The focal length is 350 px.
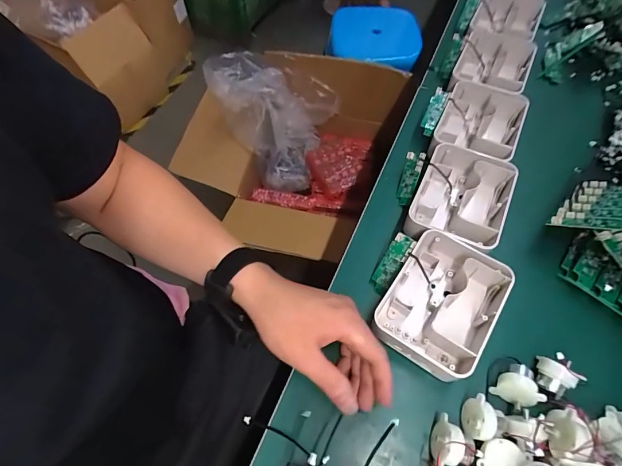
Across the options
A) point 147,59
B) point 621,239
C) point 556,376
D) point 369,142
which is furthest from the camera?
point 147,59

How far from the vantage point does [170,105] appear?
5.571 ft

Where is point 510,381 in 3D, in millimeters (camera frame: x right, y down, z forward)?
(180, 134, 320)

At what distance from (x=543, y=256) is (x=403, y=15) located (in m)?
0.916

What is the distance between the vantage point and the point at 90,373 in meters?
0.276

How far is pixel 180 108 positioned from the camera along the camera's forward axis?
1.701 metres

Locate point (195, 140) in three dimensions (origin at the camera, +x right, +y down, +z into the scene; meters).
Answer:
(-0.375, -0.302, 1.151)

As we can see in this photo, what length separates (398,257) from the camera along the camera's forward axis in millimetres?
380

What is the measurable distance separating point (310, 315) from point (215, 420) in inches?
9.27

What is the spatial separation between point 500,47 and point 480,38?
3.9 centimetres

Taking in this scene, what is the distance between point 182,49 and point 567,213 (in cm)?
166.4

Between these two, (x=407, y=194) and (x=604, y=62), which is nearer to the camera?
(x=407, y=194)

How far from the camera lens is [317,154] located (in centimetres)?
100.8

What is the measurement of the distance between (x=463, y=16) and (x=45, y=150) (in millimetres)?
629

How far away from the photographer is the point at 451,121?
0.498m

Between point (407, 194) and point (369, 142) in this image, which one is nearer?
point (407, 194)

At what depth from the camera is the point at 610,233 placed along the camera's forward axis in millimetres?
354

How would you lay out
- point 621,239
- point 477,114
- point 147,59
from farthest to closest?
1. point 147,59
2. point 477,114
3. point 621,239

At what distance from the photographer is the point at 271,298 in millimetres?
304

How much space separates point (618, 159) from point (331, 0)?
169.3 centimetres

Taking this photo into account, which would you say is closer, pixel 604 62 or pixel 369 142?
pixel 604 62

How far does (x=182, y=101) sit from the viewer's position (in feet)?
5.521

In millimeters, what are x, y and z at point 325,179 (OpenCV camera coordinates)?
(40, -146, 974)
